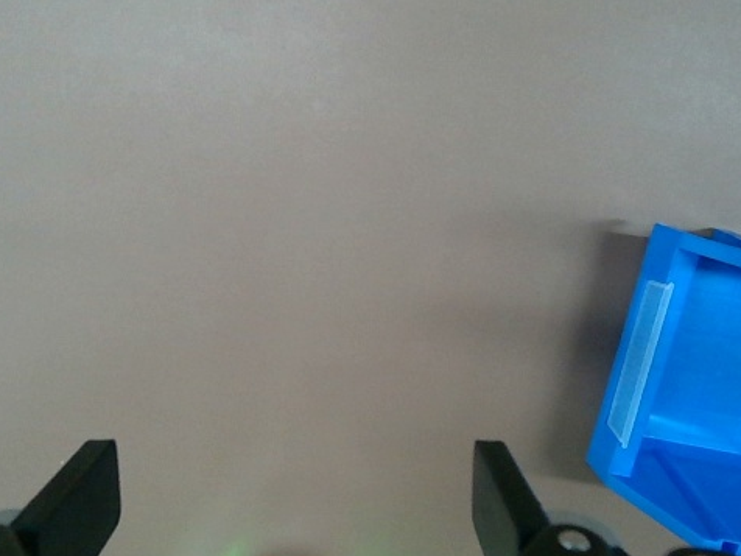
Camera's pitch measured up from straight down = 15°
